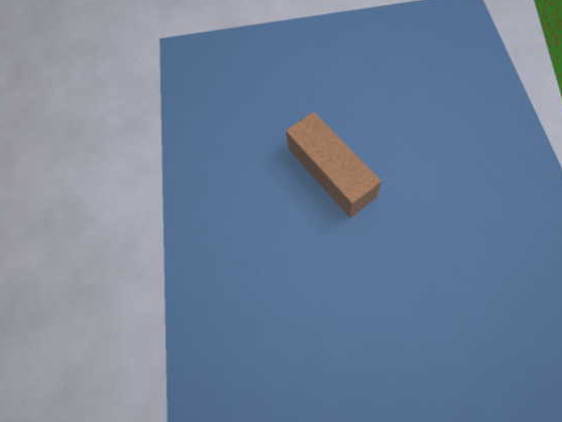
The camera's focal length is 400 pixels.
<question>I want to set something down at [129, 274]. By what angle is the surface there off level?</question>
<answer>0 degrees</answer>
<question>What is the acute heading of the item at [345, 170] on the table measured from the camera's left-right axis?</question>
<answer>53 degrees</answer>
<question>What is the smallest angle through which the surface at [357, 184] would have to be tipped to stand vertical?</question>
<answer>90 degrees</answer>
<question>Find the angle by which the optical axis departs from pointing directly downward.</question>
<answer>22 degrees</answer>
